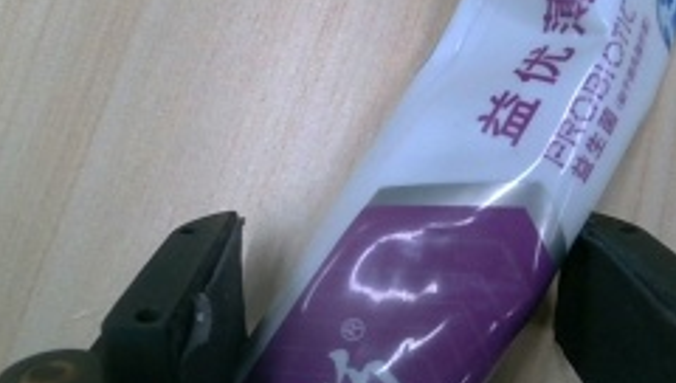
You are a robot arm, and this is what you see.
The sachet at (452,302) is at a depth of 8.0cm.
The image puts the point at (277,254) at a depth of 11.7cm.
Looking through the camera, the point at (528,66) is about 9.0cm away.
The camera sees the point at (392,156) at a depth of 9.2cm.
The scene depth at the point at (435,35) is 12.5cm.
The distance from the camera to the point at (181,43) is 12.7cm.
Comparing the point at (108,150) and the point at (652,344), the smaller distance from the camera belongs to the point at (652,344).
